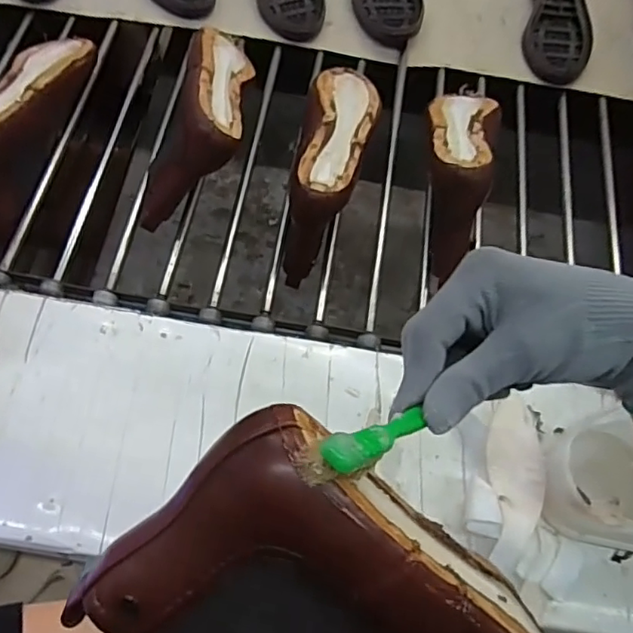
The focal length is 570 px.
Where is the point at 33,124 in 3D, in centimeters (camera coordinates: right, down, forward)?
(-31.9, -21.4, 64.3)

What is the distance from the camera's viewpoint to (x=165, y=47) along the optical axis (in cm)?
82.1

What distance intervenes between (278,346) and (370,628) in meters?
0.358

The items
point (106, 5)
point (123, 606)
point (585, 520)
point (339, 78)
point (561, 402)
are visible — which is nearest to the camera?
point (123, 606)

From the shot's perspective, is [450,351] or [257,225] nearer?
[450,351]

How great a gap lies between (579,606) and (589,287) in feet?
1.206

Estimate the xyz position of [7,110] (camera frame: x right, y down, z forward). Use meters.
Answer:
(-0.332, -0.219, 0.611)

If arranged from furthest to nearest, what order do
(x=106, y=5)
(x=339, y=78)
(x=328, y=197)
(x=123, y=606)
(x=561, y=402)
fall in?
(x=106, y=5) > (x=339, y=78) > (x=328, y=197) > (x=561, y=402) > (x=123, y=606)

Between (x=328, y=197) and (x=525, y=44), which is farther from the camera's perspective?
(x=525, y=44)

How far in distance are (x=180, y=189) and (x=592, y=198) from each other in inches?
20.58

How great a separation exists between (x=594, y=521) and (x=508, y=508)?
67 millimetres

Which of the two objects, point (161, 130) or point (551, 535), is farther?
point (161, 130)

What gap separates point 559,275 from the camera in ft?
0.874

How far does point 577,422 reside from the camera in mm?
553

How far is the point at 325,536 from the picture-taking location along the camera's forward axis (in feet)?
0.742

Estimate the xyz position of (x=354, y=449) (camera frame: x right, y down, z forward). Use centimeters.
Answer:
(1.4, 5.2, 22.1)

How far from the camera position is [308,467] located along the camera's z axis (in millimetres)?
222

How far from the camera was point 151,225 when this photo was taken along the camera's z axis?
2.189ft

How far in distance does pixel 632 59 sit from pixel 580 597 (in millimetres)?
778

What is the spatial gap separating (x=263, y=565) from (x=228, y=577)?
1.7 centimetres

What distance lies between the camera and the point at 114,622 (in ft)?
0.785

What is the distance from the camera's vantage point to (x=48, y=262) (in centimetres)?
62.8

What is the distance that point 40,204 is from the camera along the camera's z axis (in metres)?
0.671
